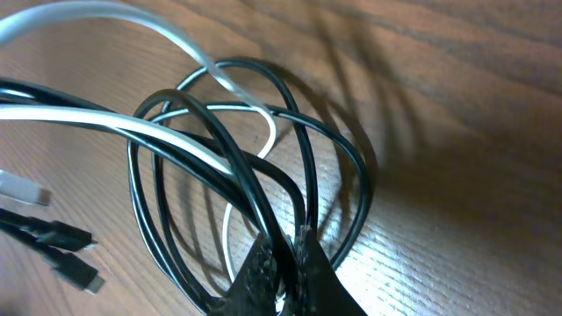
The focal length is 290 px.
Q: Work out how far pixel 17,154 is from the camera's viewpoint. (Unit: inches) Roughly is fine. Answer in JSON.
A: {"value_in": 12}
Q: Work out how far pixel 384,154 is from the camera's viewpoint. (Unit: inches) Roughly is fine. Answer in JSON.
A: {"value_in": 5}
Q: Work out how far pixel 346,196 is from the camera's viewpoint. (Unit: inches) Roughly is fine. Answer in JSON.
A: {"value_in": 5}
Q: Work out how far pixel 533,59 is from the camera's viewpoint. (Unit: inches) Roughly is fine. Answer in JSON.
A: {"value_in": 4}
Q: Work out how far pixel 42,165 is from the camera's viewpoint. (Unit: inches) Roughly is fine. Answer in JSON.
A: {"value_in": 11}
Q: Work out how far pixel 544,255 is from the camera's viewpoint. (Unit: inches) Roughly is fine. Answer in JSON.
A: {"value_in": 4}
